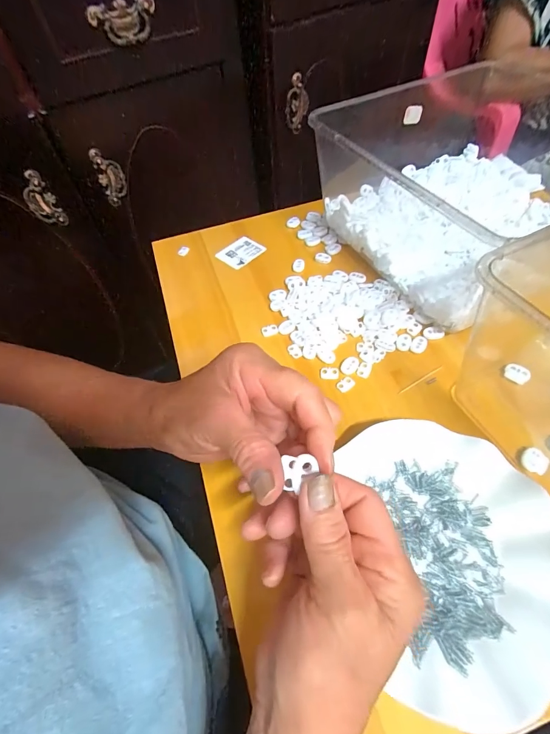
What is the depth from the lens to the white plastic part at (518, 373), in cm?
35.2
